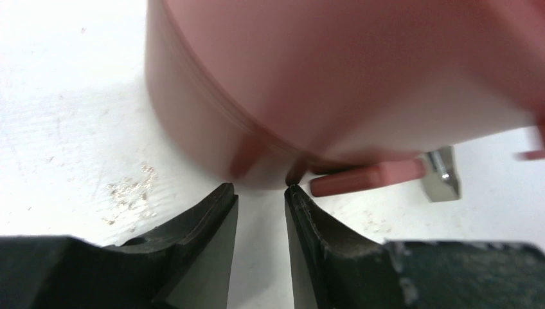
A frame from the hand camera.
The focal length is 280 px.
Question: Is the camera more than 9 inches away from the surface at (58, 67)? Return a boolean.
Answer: false

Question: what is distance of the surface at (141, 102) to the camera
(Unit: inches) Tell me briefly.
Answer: About 6.8 inches from the camera.

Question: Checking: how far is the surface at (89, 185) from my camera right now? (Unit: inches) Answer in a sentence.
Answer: I'd say 5.8 inches.

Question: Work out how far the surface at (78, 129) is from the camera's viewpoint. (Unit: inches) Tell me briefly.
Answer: 6.0 inches.

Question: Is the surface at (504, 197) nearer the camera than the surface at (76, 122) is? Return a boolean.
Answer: false

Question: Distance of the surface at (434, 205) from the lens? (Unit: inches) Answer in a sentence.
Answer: Its depth is about 10.3 inches.

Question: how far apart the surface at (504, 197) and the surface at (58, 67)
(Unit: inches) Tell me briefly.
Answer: 16.9 inches or so.

